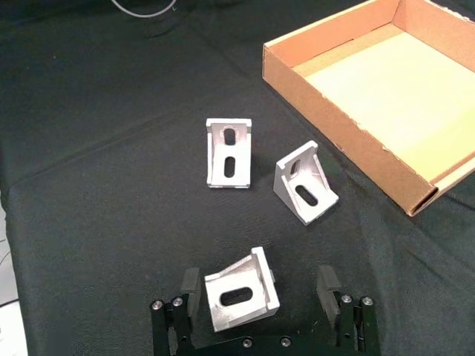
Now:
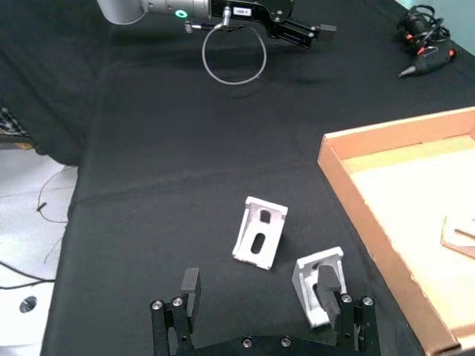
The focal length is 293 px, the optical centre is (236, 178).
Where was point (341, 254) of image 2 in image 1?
[315, 145]
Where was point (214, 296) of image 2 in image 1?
[202, 229]
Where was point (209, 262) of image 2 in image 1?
[186, 200]
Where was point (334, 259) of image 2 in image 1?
[310, 154]
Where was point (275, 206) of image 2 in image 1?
[238, 120]
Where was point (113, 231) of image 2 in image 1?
[67, 202]
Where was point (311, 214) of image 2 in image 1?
[272, 127]
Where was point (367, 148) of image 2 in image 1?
[307, 53]
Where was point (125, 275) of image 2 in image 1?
[97, 241]
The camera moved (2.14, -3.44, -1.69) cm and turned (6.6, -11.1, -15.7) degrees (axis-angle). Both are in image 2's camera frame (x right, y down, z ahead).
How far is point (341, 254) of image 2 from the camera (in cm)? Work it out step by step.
Match in image 1: (315, 145)
Lens distortion: small
With the camera's turn undone = (315, 145) rotated by (-6.6, 11.1, 15.7) degrees = (381, 210)
Shift in y = 210 - 254 = -44 px
Pixels from centre = 210 - 178 = 32 px
Depth = (focal length * move down - pixels from centre * move ahead) / shift = (293 * (-3.44) - 32 * (-1.69)) / (-44) = (-1007.92 - (-54.08)) / (-44) = -953.84 / (-44) = 21.7 cm
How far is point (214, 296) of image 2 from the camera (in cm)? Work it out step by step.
Match in image 1: (202, 229)
Lens distortion: small
With the camera's turn undone = (202, 229) rotated by (-6.6, 11.1, 15.7) degrees = (241, 260)
Shift in y = 260 - 296 = -36 px
Pixels from centre = 260 - 178 = 82 px
Depth = (focal length * move down - pixels from centre * move ahead) / shift = (293 * (-3.44) - 82 * (-1.69)) / (-36) = (-1007.92 - (-138.58)) / (-36) = -869.34 / (-36) = 24.1 cm
